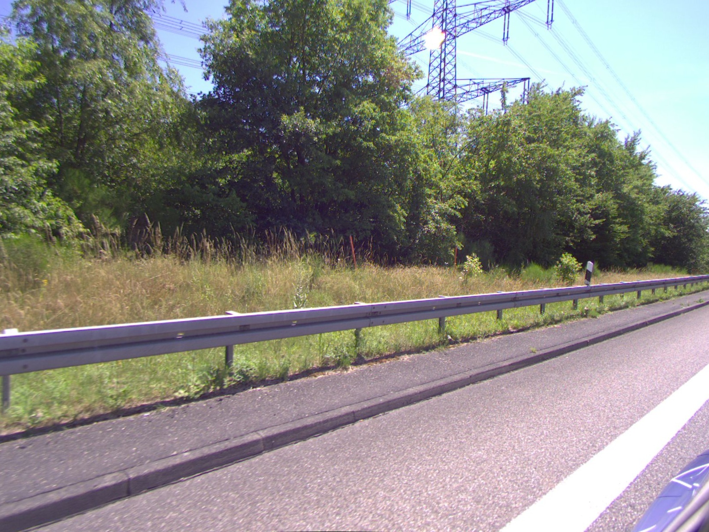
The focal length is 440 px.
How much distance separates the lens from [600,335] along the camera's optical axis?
8743 mm

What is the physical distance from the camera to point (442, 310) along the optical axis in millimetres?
6883

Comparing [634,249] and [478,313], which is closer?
[478,313]

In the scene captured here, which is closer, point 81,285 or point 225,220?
point 81,285

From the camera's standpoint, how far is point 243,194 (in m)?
14.6

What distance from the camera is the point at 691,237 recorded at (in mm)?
48499

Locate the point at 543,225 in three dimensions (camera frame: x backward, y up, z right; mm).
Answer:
(-25455, 2201, 10673)

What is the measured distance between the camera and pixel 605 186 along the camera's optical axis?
113ft

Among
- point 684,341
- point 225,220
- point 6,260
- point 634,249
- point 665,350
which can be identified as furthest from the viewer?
point 634,249

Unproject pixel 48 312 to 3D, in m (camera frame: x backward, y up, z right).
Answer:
(-6.07, -0.64, -4.36)

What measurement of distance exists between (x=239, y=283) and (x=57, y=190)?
5552 millimetres

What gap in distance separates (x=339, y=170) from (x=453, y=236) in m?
8.88

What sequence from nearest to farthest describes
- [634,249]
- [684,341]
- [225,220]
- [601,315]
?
[684,341], [601,315], [225,220], [634,249]

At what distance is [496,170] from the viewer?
2460 centimetres

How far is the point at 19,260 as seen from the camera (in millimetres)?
6629

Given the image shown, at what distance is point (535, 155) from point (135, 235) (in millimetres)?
20769

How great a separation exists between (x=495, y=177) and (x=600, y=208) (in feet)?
30.6

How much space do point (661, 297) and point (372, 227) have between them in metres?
10.7

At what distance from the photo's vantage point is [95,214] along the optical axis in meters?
10.5

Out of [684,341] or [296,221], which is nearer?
[684,341]

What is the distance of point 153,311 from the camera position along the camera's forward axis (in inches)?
272

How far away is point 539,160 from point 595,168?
10.9m

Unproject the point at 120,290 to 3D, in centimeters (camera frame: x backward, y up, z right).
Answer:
(-736, -40, -402)
